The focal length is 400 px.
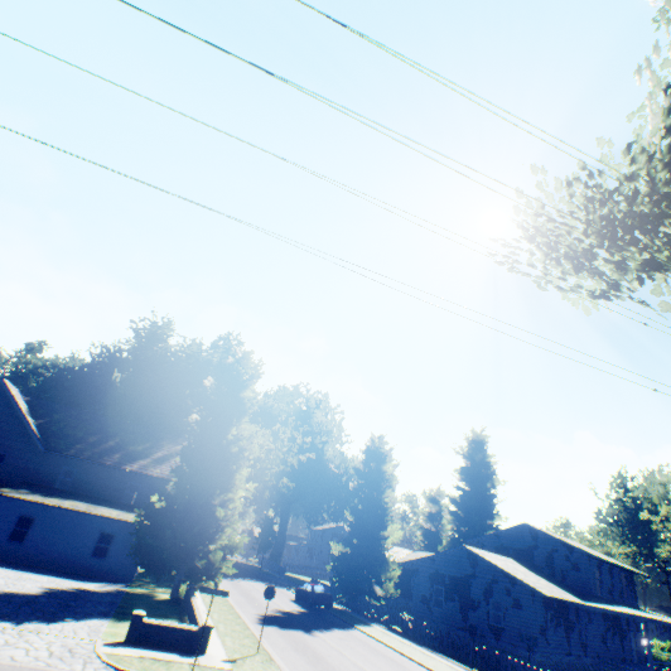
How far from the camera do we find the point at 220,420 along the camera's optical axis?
92.4 ft

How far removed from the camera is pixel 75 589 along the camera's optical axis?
2146cm

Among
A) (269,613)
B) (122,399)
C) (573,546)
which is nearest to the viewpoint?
(269,613)

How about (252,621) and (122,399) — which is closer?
(252,621)

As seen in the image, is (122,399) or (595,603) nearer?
(595,603)

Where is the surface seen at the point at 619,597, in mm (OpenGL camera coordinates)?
(25585, -23490, -37467)

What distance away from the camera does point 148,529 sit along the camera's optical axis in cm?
2490

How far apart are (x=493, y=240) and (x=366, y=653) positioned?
71.2 ft

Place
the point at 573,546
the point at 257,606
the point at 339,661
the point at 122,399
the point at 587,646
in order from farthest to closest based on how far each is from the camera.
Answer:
1. the point at 122,399
2. the point at 573,546
3. the point at 587,646
4. the point at 257,606
5. the point at 339,661

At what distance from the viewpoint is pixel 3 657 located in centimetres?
1109

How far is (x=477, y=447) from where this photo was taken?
6401 centimetres

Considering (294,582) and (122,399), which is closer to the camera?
(122,399)

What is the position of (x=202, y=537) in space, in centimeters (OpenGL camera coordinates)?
(-788, -1192, -2421)

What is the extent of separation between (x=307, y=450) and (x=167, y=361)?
92.8 ft

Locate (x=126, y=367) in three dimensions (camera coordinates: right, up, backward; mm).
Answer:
(-26825, -4050, -51727)

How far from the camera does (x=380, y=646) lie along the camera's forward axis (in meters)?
24.3

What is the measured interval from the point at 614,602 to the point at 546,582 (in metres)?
6.33

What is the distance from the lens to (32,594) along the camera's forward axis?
1851cm

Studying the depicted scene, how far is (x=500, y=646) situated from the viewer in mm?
28777

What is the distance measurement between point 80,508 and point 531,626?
31.4 m

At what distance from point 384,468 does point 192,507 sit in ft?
73.5

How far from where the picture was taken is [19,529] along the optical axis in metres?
26.0

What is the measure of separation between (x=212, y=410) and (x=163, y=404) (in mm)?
22191
